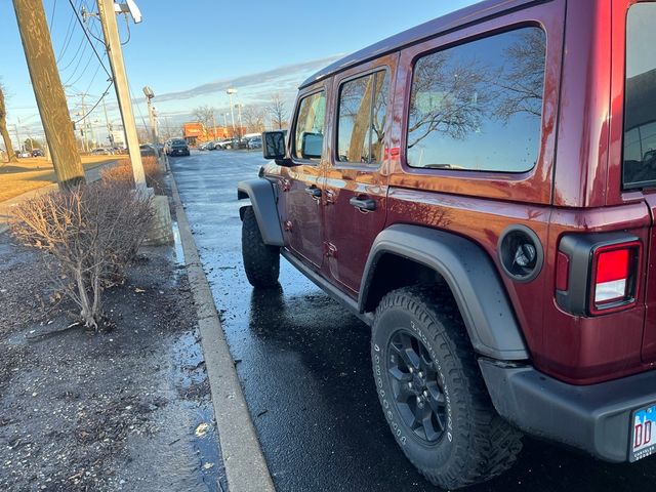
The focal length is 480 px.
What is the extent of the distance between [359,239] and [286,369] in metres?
1.29

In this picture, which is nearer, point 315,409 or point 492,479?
point 492,479

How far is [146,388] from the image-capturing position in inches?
127

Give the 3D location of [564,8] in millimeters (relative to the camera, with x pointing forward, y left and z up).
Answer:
(1562, -765, 768)

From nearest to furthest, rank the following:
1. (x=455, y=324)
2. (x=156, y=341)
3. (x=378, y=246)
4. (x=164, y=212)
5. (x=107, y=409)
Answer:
(x=455, y=324)
(x=378, y=246)
(x=107, y=409)
(x=156, y=341)
(x=164, y=212)

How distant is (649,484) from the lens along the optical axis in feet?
7.30

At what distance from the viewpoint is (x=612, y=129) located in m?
1.52

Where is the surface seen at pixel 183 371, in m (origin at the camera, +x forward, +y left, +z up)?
(3.49, 1.04, -0.91)

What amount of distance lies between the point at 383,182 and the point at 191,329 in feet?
8.12

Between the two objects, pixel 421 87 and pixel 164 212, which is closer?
pixel 421 87

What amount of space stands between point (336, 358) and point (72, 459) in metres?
1.82

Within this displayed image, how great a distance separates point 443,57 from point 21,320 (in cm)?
422

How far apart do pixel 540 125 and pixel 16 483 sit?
2853mm

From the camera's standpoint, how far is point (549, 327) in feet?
5.42

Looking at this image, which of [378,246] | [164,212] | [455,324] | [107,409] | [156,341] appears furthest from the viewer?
[164,212]

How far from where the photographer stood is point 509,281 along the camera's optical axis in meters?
1.77

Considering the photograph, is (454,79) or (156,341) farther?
(156,341)

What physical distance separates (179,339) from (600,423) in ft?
10.7

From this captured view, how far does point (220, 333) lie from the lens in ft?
13.3

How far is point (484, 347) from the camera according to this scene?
180 centimetres

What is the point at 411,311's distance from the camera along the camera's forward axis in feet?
7.13

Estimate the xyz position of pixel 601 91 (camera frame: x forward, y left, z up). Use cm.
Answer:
(150, -85, 48)

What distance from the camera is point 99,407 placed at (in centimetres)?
301
